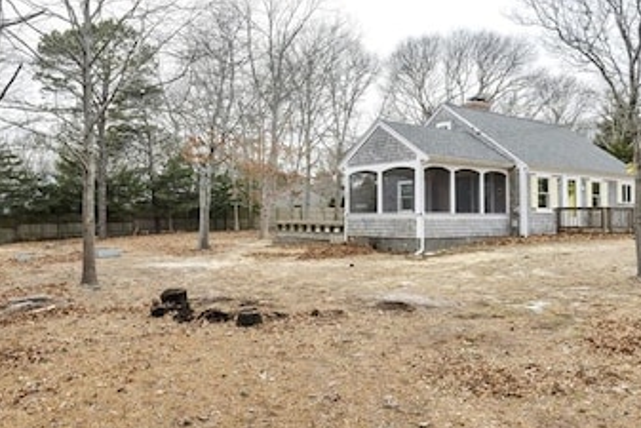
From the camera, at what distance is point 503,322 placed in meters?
6.12

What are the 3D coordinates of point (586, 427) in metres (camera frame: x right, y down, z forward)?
(1.72, 1.38, 3.27)

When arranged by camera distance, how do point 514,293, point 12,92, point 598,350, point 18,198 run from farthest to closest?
point 18,198 > point 12,92 > point 514,293 > point 598,350

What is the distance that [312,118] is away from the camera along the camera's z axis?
96.2 feet

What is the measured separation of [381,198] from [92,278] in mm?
9679

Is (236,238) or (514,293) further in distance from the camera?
(236,238)

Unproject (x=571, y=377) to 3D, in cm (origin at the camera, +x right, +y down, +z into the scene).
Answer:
(207, 135, 419)

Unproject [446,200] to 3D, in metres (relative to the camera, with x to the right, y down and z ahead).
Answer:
(4.11, -0.42, 16.78)

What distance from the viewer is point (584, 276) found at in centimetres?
965

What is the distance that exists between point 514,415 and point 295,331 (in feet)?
9.04

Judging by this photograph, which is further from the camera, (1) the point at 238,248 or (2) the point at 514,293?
(1) the point at 238,248

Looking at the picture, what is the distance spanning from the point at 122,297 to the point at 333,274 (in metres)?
4.24

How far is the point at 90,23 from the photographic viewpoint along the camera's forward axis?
10.7m

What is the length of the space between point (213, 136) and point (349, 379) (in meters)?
15.5

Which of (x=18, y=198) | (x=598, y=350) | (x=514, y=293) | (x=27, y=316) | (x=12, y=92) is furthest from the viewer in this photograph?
(x=18, y=198)

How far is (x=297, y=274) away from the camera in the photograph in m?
10.7

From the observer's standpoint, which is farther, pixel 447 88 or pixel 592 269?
pixel 447 88

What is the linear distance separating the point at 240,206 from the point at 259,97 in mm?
10098

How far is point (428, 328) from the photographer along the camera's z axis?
19.3 feet

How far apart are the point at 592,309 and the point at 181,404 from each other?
18.5 ft

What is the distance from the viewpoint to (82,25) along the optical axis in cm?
1031

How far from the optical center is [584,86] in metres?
32.7

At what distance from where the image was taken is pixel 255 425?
3333mm
